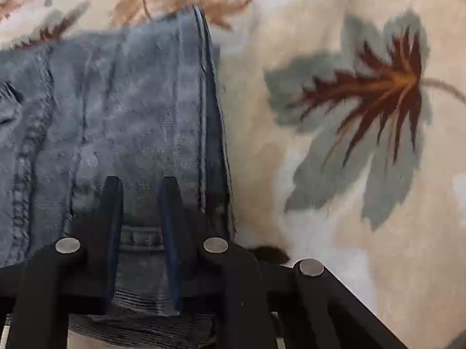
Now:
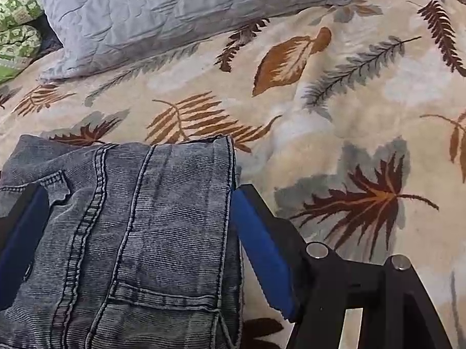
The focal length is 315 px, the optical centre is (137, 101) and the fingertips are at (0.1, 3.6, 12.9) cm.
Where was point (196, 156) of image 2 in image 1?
[156, 35]
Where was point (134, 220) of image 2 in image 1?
[85, 129]
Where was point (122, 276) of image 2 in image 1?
[77, 207]
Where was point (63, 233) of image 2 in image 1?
[6, 158]
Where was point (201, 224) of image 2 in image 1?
[169, 123]
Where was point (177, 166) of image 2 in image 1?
[133, 51]
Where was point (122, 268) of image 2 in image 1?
[77, 196]
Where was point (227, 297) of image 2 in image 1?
[214, 224]
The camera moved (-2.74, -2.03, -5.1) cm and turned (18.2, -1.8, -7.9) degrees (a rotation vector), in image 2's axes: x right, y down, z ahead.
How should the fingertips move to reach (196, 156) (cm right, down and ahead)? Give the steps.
In image 1: (156, 35)
Lens distortion: small
Corrected for the turn = (156, 35) rotated by (-18.2, 1.8, 7.9) degrees = (168, 140)
Disparity in x = 168 - 196 = -28 px
Pixels from centre = 168 - 137 = 31 px
Depth = (focal length * move right - pixels from centre * move ahead) / disparity = (315 * (-2.74) - 31 * (-5.1)) / (-28) = (-863.1 - (-158.1)) / (-28) = -705 / (-28) = 25.2 cm
Right of the camera = (x - centre x) * depth / focal length = (196 - 137) * 25.2 / 315 = 4.7 cm
Down from the camera = (y - centre y) * depth / focal length = (156 - 101) * 25.2 / 315 = 4.4 cm
Offset = (right, down, depth) - fingertips = (4.7, 4.4, 25.2) - (0.1, 3.6, 12.9) = (4.6, 0.8, 12.3) cm
Between the fingers? no
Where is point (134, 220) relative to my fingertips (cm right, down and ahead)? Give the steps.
In image 1: (85, 129)
Lens distortion: small
Corrected for the turn = (85, 129) rotated by (-18.2, 1.8, 7.9) degrees = (81, 228)
Disparity in x = 81 - 134 = -53 px
Pixels from centre = 81 - 137 = -56 px
Depth = (focal length * move right - pixels from centre * move ahead) / disparity = (315 * (-2.74) - (-56) * (-5.1)) / (-53) = (-863.1 - 285.6) / (-53) = -1148.7 / (-53) = 21.7 cm
Right of the camera: about -0.3 cm
Down from the camera: about 8.6 cm
Offset = (right, down, depth) - fingertips = (-0.3, 8.6, 21.7) - (0.1, 3.6, 12.9) = (-0.4, 5.0, 8.8) cm
Between the fingers? no
